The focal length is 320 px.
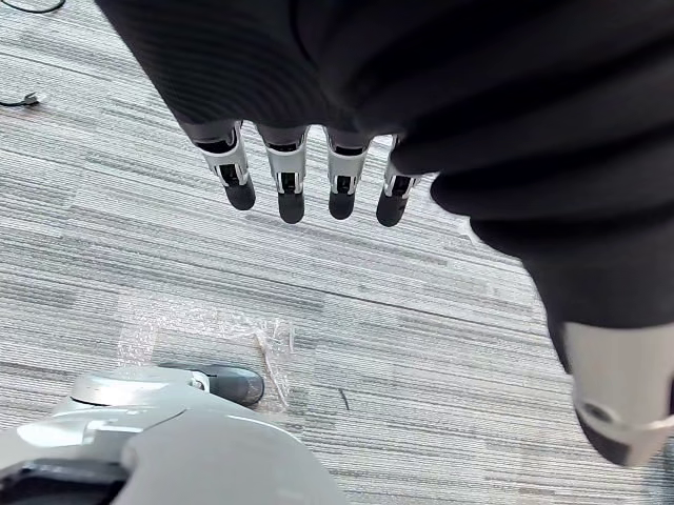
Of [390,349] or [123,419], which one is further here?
[390,349]

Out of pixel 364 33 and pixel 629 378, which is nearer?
pixel 364 33

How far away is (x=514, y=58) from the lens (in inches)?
1.84

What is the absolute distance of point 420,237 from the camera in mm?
716

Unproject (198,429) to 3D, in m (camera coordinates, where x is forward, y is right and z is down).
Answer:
(0.125, -0.058, 0.066)

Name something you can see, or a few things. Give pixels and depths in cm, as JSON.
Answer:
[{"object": "grey carpet", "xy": [158, 263], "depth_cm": 57.9}]

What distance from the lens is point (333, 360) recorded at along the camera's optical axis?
0.621 metres

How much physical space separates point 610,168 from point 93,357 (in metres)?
0.690

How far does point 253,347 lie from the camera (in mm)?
592

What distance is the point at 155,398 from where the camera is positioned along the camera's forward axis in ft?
0.672

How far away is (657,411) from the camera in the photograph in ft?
0.379

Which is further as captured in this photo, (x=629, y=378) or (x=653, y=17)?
(x=629, y=378)

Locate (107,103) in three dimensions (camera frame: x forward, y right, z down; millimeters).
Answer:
(611, -457, -304)

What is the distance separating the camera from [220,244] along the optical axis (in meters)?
0.609

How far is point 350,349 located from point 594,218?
581 mm

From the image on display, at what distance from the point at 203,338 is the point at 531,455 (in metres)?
0.726

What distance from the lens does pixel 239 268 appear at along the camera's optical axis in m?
0.609

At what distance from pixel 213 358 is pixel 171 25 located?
0.595 m
